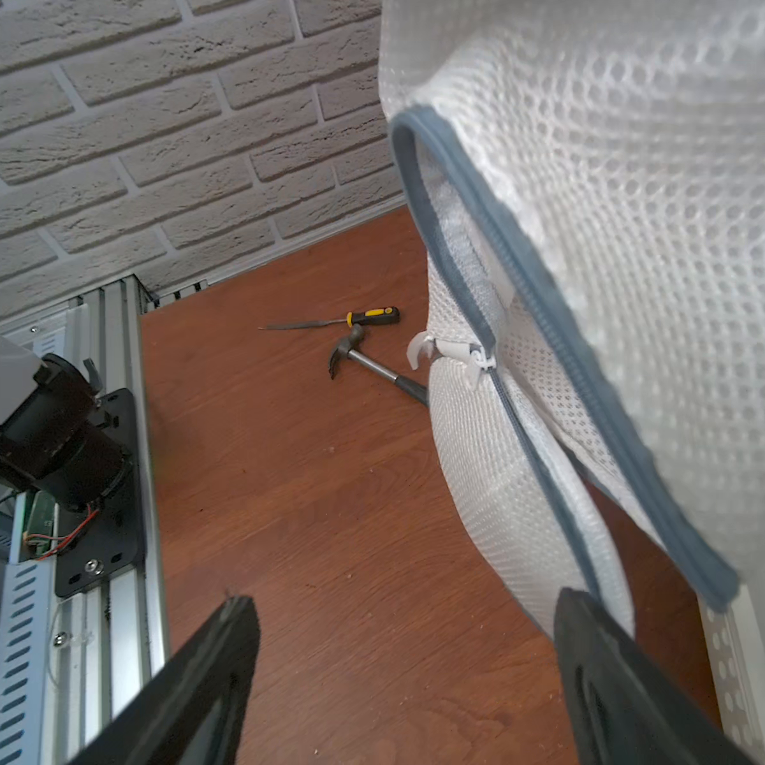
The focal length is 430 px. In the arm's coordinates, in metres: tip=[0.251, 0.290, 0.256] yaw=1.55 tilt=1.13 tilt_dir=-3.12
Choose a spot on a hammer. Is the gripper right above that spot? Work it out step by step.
Hammer: pixel (347, 349)
Going straight down, the gripper lands at: (447, 700)
Error right in the picture ≈ -0.093 m
Error up in the picture ≈ 0.289 m
Picture right, in the arm's axes = (cos(yaw), sin(yaw)) = (cos(1.55), sin(1.55)) = (0.021, 1.000)
Picture up, in the arm's axes = (-sin(yaw), cos(yaw)) = (-1.000, 0.021)
Move = error right × picture right + error up × picture up = -0.093 × (0.021, 1.000) + 0.289 × (-1.000, 0.021) = (-0.291, -0.087) m
Target = tip + move = (0.251, 0.290) + (-0.291, -0.087) = (-0.040, 0.203) m
Distance to move = √((-0.291)² + (-0.087)²) = 0.304 m
Lined up (within 0.02 m)? 0.304 ≥ 0.02, so no
